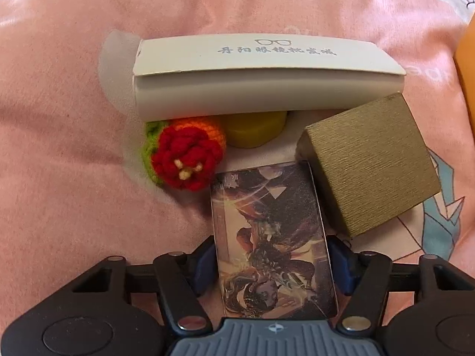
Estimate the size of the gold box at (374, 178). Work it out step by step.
True span ≈ 5.9 cm
Edges: (342, 111), (393, 218)
Span in pixels = √((393 − 342)² + (218 − 111)²) = 119 px
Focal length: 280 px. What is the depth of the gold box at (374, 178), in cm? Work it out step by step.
Distance from the camera = focal length × true span ÷ span in pixels = 280 × 5.9 ÷ 119 = 13.9 cm
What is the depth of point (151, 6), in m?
0.153
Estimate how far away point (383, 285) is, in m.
0.079
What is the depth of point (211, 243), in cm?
13.2
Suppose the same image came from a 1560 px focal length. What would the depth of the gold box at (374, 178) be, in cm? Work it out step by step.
Distance from the camera = focal length × true span ÷ span in pixels = 1560 × 5.9 ÷ 119 = 77.3 cm
